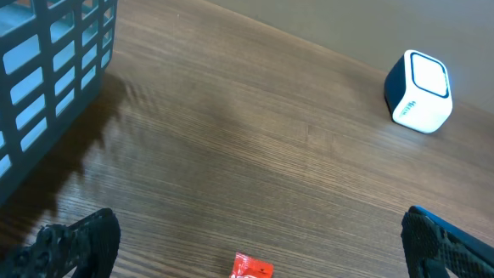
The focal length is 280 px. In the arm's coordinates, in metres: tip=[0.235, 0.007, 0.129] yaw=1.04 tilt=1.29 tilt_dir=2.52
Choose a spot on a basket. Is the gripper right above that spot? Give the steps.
Basket: at (53, 7)
Spot straight below the gripper: below the image
Error right in the image: about -0.125 m
Error up in the image: about 0.114 m
Image right, in the arm's axes = (cos(yaw), sin(yaw)) = (cos(1.04), sin(1.04)) = (0.506, 0.862)
Image up, in the arm's axes = (-sin(yaw), cos(yaw)) = (-0.862, 0.506)
Move = error right * image right + error up * image up = -0.125 * (0.506, 0.862) + 0.114 * (-0.862, 0.506) = (-0.162, -0.050) m
Goal = tip + move = (0.235, 0.007) + (-0.162, -0.050) = (0.073, -0.043) m
Distance to move = sqrt((-0.162)^2 + (-0.050)^2) = 0.170 m
Lined up (within 0.02 m)? 0.170 >= 0.02, so no
